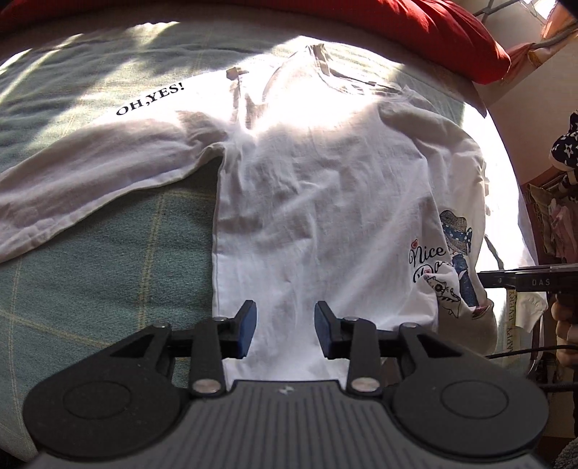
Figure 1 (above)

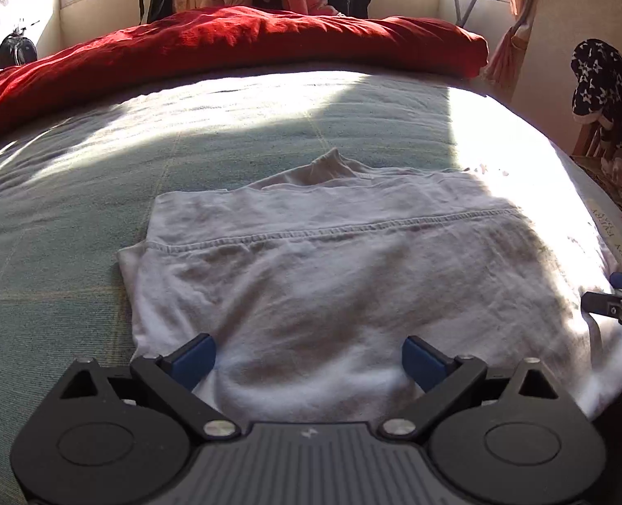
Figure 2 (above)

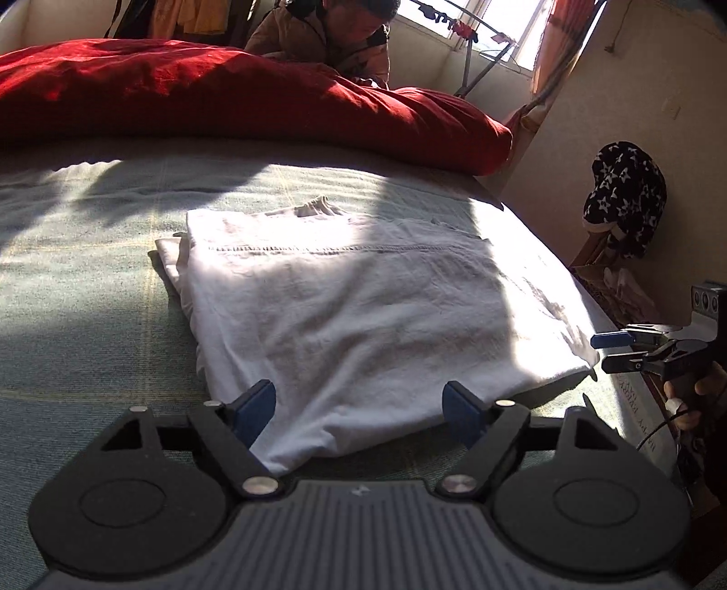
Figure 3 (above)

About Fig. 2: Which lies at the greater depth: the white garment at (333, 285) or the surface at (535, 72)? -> the surface at (535, 72)
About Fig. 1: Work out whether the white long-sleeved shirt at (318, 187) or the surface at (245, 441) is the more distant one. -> the white long-sleeved shirt at (318, 187)
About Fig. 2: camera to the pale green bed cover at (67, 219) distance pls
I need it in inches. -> about 8.3 inches
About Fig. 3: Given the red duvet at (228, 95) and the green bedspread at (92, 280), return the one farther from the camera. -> the red duvet
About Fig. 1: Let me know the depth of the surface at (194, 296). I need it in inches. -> about 8.8 inches
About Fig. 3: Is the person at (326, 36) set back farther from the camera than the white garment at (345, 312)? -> yes
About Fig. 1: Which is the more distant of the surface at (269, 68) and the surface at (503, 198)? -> the surface at (503, 198)
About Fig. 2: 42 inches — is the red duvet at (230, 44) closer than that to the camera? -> yes
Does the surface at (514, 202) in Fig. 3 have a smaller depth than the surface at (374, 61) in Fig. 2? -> no
